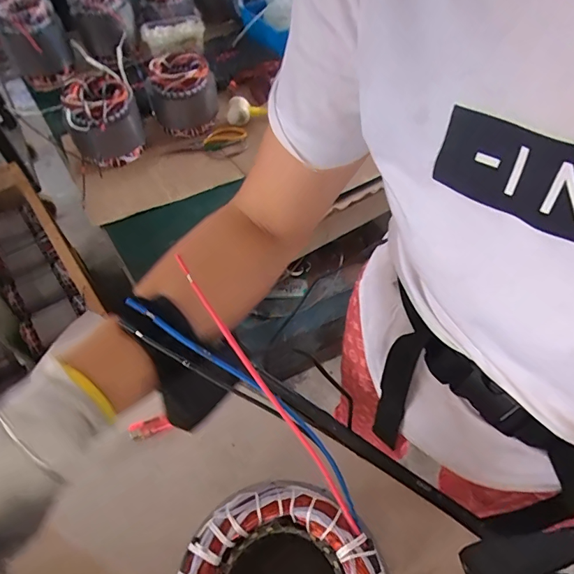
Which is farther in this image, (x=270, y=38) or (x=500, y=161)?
(x=270, y=38)

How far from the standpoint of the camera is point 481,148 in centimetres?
20.8

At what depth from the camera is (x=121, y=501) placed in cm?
44.6

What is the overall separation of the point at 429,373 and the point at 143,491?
1.085ft

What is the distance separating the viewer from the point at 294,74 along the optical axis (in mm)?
271

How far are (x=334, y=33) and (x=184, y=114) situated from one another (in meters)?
0.841

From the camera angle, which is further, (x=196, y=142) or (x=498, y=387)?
(x=196, y=142)

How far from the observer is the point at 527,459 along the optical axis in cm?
33.7

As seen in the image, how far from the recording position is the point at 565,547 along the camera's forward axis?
0.852 ft

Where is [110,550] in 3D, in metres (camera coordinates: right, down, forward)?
(-0.178, 0.266, 0.424)

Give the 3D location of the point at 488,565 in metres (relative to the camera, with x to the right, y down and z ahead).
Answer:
(0.125, 0.173, 0.261)

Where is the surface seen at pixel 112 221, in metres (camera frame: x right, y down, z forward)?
(-0.343, -0.128, 0.823)

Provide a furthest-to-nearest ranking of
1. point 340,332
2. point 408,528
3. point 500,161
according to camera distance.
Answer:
point 340,332
point 408,528
point 500,161

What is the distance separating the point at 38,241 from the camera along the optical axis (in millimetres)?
1330

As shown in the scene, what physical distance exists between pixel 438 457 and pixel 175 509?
0.937 feet

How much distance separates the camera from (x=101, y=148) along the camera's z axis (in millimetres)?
862

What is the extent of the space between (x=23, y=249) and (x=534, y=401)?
140.8 cm

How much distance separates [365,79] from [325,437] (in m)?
0.377

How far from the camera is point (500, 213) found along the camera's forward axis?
21.5 cm

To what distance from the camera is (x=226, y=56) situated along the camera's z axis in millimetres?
1228

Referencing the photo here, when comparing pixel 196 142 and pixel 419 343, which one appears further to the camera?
pixel 196 142

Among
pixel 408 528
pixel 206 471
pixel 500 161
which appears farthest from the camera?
pixel 206 471

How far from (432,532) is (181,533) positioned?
264 millimetres
